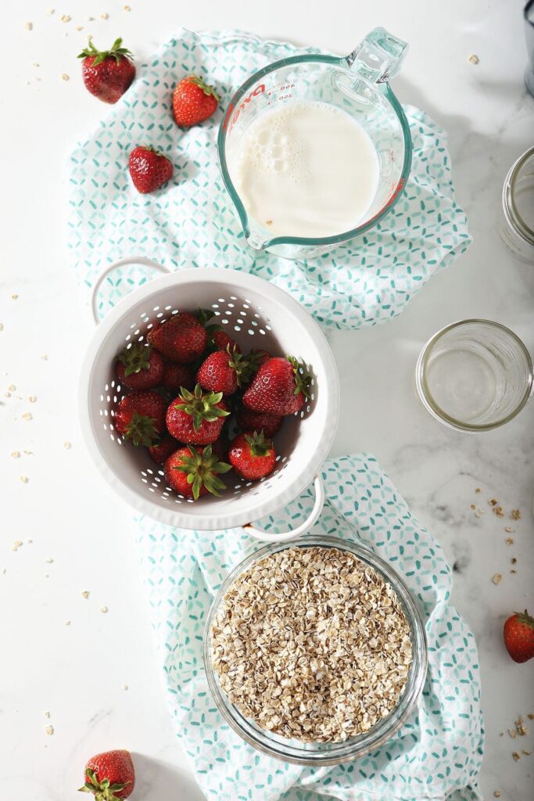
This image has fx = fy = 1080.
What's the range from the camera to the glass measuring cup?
700 millimetres

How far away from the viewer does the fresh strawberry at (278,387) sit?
625 millimetres

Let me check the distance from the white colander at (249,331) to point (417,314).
138 millimetres

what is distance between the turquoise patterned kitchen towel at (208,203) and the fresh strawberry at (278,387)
155 millimetres

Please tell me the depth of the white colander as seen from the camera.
666 millimetres

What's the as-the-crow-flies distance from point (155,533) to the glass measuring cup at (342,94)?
312 millimetres

